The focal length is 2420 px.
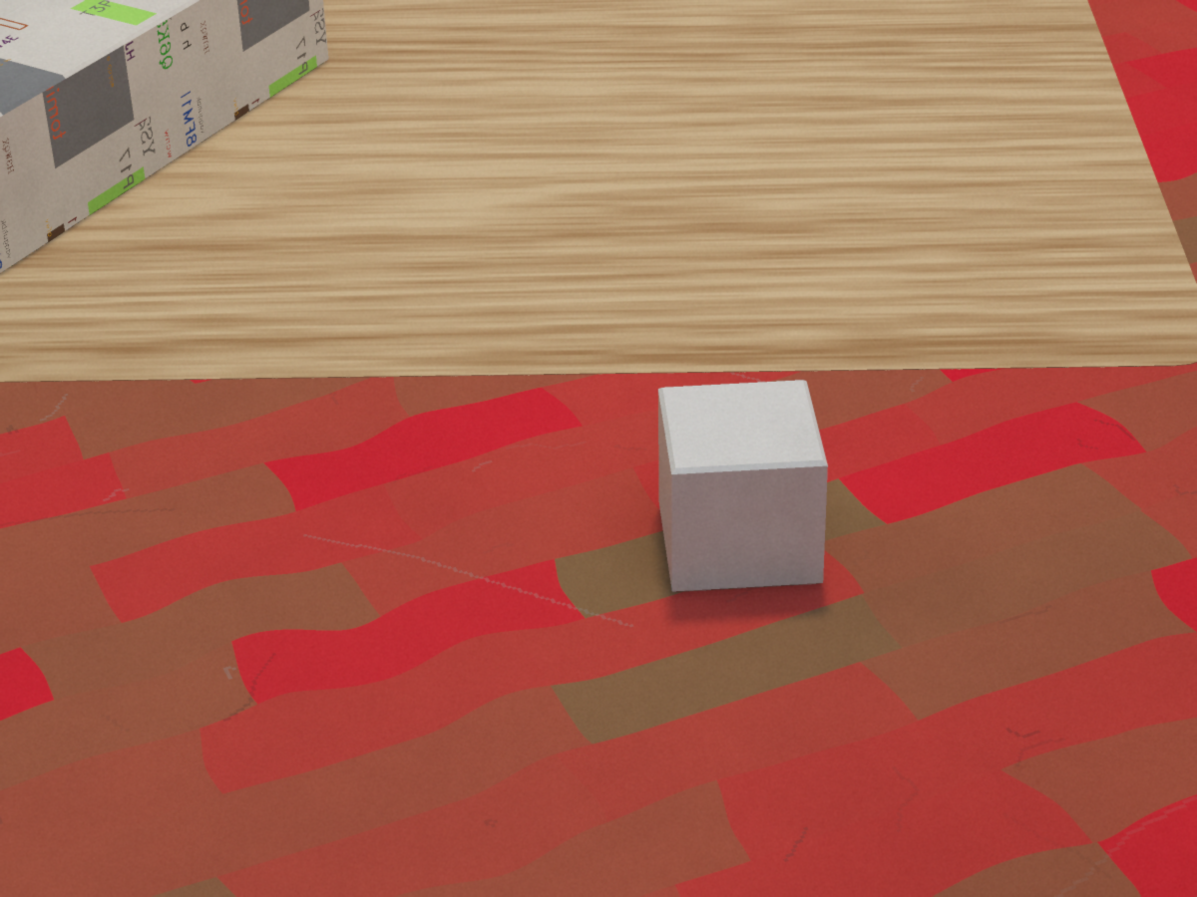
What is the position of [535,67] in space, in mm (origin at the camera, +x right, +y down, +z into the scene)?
(-17, -100, 633)

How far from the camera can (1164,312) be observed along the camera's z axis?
526 millimetres

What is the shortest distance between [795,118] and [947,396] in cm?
13.0

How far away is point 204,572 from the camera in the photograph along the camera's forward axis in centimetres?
45.7

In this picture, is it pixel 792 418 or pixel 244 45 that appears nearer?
pixel 792 418

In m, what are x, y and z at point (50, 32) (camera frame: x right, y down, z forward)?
(-0.129, -0.098, 0.569)

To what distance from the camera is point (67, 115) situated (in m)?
0.554

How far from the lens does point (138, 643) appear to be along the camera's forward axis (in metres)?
0.440

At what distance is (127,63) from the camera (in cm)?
56.7

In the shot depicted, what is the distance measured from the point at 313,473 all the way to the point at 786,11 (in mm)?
241

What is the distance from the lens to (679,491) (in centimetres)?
43.5

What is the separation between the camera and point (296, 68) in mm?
627

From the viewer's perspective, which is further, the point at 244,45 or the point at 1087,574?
the point at 244,45

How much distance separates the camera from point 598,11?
2.170 feet

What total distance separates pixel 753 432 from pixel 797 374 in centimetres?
7.0

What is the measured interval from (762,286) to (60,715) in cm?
19.3

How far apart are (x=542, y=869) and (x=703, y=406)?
100mm

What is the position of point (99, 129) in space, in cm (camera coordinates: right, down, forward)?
(-11.7, -7.5, 56.5)

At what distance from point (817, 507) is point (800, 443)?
0.040 ft

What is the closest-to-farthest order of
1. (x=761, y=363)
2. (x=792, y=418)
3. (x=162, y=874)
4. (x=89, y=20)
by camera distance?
(x=162, y=874) → (x=792, y=418) → (x=761, y=363) → (x=89, y=20)

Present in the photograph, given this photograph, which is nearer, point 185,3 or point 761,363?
point 761,363

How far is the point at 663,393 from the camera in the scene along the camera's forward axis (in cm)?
45.3

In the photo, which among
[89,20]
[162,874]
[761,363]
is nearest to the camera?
[162,874]
